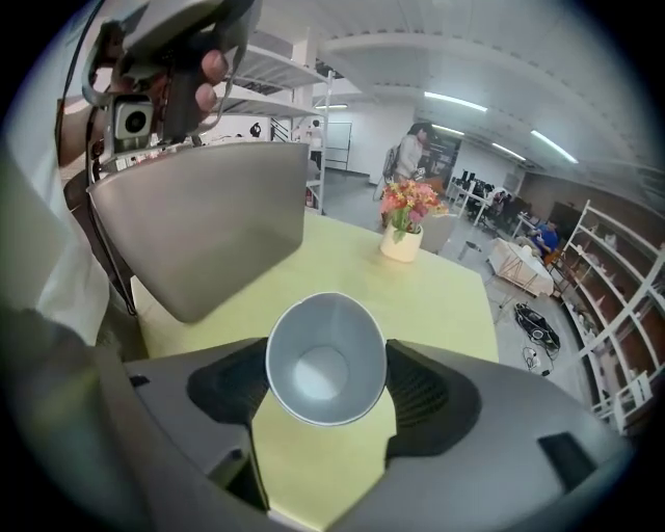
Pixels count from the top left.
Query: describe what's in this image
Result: A wide-angle view of a gripper holding a grey cup over a pale yellow-green table with a potted bunch of colourful flowers, a large grey panel-like object and another hand-held device at the left, and a lab-like room with shelves and people behind.
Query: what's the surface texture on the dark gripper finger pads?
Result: The black pads have a ribbed, ridged texture.
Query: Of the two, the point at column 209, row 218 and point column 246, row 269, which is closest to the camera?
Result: point at column 209, row 218
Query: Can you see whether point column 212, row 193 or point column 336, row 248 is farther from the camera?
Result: point column 336, row 248
